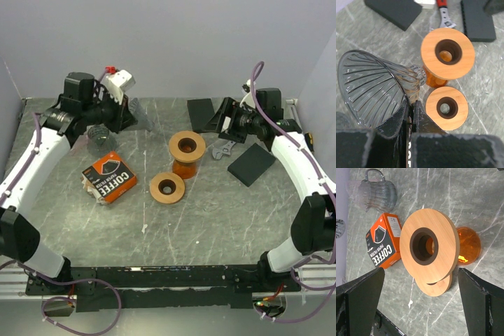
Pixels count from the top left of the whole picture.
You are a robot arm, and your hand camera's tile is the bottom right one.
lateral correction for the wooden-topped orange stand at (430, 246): right
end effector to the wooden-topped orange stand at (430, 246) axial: 4 inches
